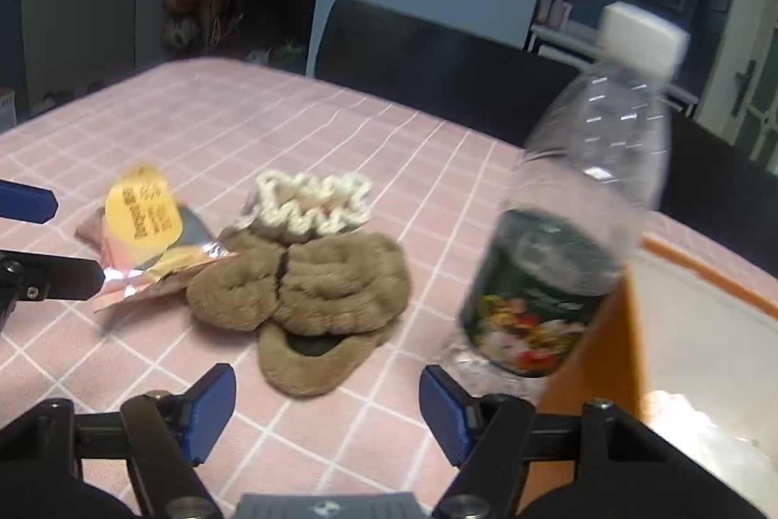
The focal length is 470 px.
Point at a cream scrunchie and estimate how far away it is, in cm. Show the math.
Location: (312, 206)
Opposite edges: (245, 205), (370, 210)
Size in pixels = sqrt((370 - 245)^2 + (210 - 205)^2) = 125 px
Actual size: about 8.2 cm
Distance = focal length * actual size / size in pixels = 470 * 8.2 / 125 = 30.8 cm
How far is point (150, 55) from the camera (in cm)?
258.5
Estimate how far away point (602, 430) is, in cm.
7.5
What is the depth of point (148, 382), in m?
0.247
